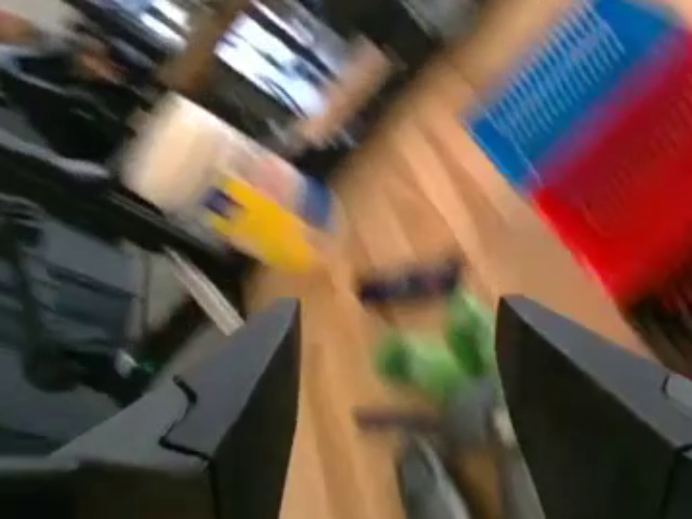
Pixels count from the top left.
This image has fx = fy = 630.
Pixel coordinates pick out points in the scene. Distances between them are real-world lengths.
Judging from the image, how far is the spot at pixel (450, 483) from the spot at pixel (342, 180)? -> about 42 centimeters
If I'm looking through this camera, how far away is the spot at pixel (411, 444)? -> about 46 centimeters
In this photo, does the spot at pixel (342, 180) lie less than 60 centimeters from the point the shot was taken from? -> no
